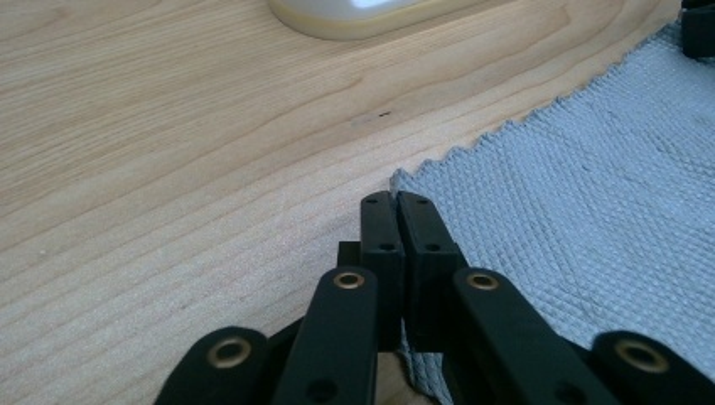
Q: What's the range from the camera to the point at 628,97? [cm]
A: approximately 16.3 centimetres
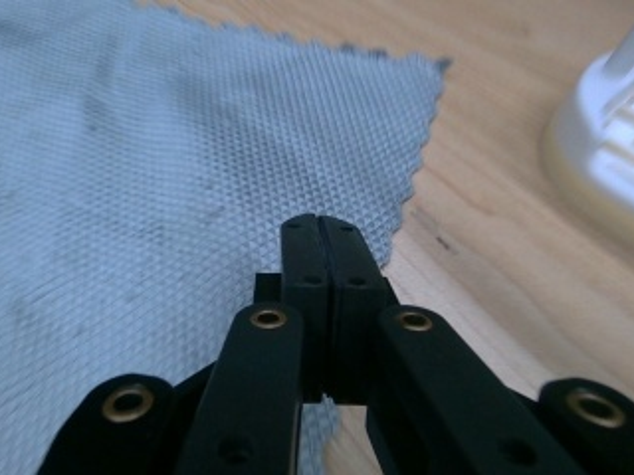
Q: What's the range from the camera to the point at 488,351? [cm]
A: approximately 13.1 centimetres
